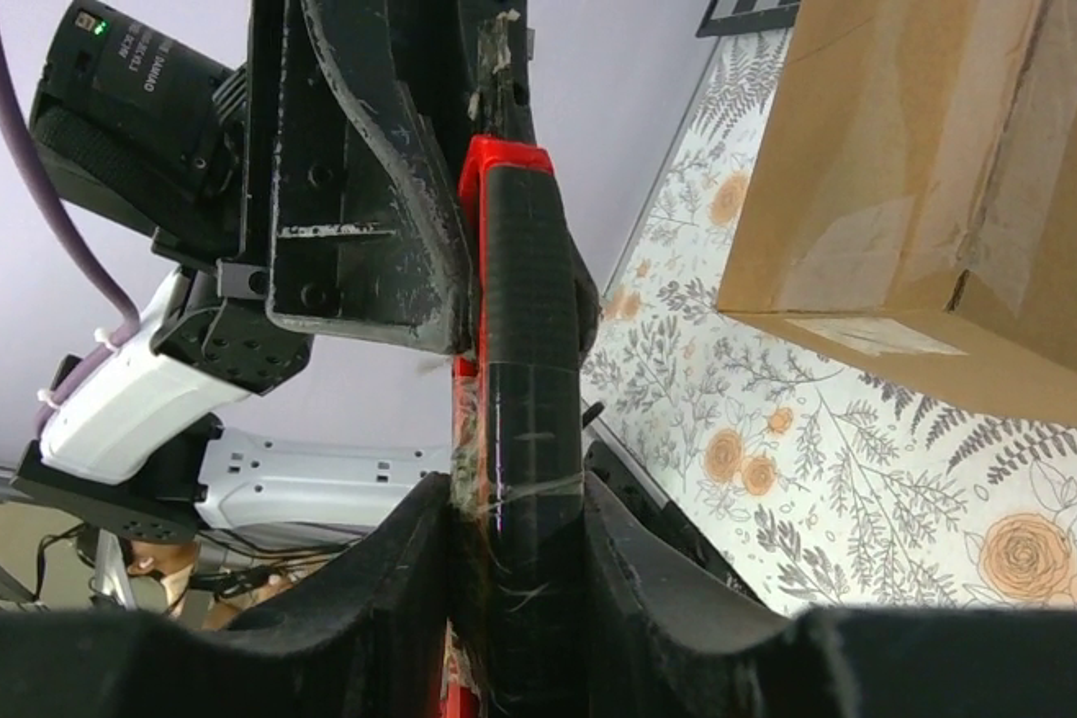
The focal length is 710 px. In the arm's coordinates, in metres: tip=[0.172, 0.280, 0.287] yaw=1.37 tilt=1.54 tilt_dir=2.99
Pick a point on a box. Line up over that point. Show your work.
Box: at (969, 246)
Where the gripper would land: right of the picture
Error right in the picture: about 0.055 m, ignoring height (the point only appears left of the landing spot because of the viewpoint)
Error up in the picture: about 0.081 m
Picture right, in the arm's axes = (cos(yaw), sin(yaw)) = (cos(1.37), sin(1.37)) = (0.199, 0.980)
Picture up, in the arm's axes = (-sin(yaw), cos(yaw)) = (-0.980, 0.199)
Move = error right * picture right + error up * picture up = 0.055 * (0.199, 0.980) + 0.081 * (-0.980, 0.199) = (-0.068, 0.070) m
New position = tip + move = (0.172, 0.280) + (-0.068, 0.070) = (0.104, 0.350) m
Distance to move = sqrt((-0.068)^2 + 0.070^2) = 0.098 m
Lined up before moving (within 0.02 m)? 0.098 >= 0.02, so no
